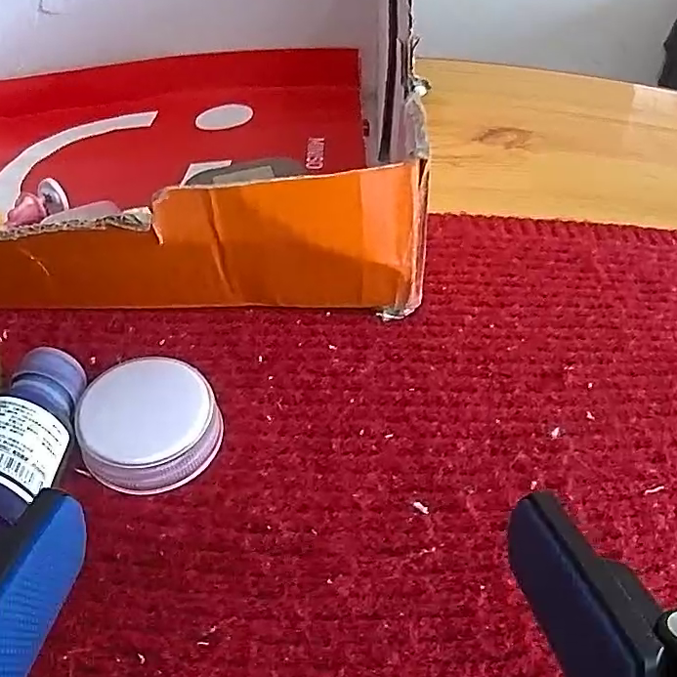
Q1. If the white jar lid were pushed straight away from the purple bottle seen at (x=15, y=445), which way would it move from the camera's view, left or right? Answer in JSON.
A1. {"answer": "right"}

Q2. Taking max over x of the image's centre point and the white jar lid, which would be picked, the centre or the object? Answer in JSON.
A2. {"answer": "the centre"}

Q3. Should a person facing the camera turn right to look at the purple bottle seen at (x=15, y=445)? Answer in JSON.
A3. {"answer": "yes"}

